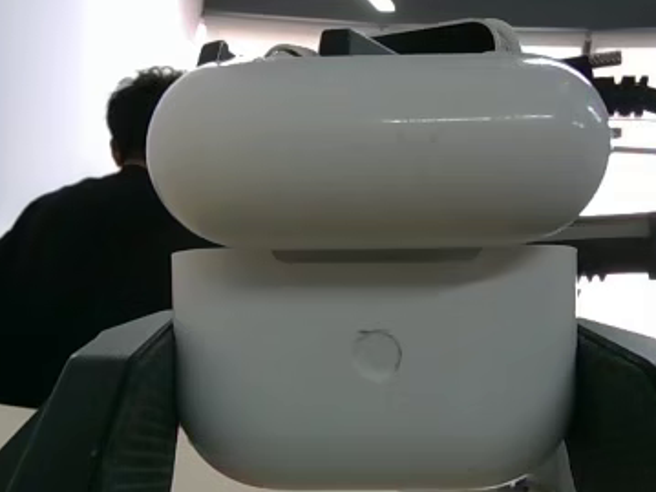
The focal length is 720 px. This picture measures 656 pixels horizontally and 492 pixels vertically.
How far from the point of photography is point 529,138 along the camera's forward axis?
77 millimetres

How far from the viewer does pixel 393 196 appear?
79mm

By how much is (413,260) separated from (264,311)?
0.76 inches

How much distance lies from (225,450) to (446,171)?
1.73 inches

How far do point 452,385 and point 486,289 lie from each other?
1.2cm

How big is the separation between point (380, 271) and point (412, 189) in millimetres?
14

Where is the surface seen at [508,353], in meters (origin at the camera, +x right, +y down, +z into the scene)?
(0.022, 0.013, 0.087)

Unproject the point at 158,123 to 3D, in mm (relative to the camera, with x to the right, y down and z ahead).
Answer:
(-19, -14, 83)

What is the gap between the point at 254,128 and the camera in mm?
78

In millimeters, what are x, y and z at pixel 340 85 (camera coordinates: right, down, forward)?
(1, -17, 79)

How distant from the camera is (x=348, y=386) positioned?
88mm

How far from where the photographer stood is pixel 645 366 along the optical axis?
0.257ft

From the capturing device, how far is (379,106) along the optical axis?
78 mm

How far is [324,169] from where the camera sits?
7.8 centimetres

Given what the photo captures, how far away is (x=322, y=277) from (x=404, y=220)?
1.5 centimetres

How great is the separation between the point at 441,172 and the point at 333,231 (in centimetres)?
1.4

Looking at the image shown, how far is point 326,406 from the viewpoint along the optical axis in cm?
8.8

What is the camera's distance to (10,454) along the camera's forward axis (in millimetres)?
67
